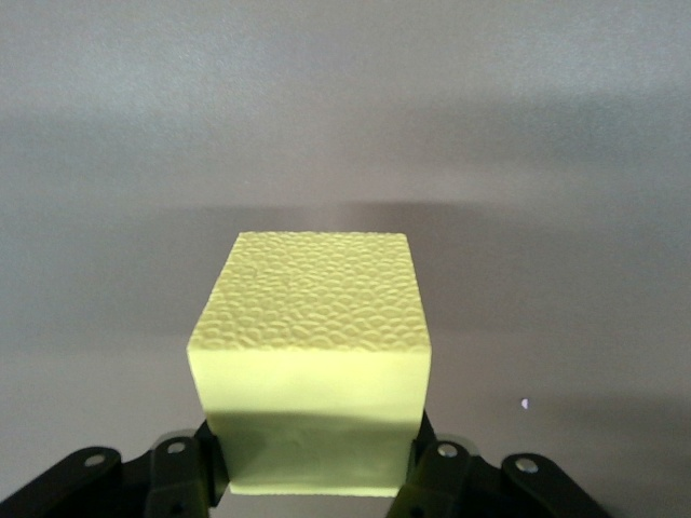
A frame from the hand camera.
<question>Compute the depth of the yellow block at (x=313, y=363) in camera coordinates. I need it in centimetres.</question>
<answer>About 10.3 centimetres.</answer>
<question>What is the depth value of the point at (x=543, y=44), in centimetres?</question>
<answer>About 20.1 centimetres.</answer>
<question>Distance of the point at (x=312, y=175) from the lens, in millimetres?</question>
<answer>About 229 millimetres.</answer>
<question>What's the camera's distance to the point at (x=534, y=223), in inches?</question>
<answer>About 9.2 inches.</answer>
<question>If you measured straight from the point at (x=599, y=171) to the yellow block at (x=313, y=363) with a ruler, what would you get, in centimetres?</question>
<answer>About 19.8 centimetres.</answer>
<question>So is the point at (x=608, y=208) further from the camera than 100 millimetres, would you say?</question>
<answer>Yes.</answer>
